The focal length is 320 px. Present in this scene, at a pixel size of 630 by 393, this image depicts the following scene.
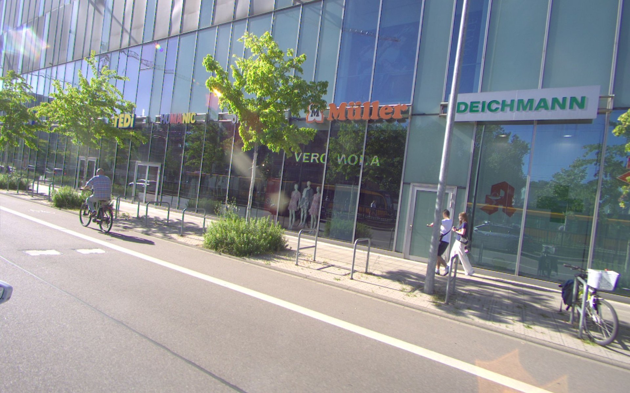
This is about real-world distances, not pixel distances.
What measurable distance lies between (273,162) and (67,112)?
27137mm

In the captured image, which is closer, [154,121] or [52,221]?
[52,221]

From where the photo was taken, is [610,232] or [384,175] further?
[384,175]

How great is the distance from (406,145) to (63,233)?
10104 millimetres

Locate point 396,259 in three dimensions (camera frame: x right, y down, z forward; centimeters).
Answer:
(252, 165, 1023)

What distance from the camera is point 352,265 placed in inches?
342

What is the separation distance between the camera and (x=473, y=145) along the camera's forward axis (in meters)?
9.65

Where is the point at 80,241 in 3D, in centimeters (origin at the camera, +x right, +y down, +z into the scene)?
(-556, 83, 763)

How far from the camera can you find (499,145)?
939 cm

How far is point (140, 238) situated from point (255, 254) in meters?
3.48

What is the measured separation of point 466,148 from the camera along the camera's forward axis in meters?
9.78

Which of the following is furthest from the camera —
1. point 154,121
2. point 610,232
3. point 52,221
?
point 154,121

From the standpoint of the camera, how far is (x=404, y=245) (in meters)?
10.6

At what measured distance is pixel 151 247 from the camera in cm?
819

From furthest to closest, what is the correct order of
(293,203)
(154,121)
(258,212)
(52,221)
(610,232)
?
(258,212)
(154,121)
(293,203)
(52,221)
(610,232)

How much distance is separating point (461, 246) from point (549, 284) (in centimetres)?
234

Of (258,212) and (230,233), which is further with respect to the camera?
(258,212)

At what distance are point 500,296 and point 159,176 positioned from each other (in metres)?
16.7

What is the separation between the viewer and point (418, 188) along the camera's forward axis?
1043 cm

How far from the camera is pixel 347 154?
49.3 feet

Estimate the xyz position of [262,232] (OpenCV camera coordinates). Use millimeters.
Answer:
(-1513, 741, 9045)

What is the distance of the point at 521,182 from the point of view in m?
9.01

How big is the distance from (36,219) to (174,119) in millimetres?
8329
